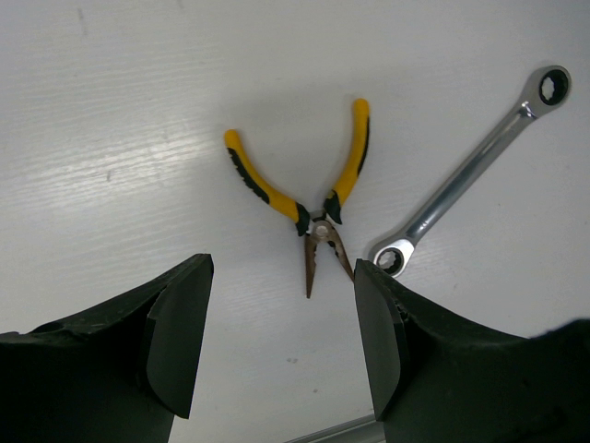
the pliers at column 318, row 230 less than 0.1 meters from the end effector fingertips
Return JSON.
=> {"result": false}
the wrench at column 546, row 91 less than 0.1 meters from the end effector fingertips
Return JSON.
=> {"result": false}
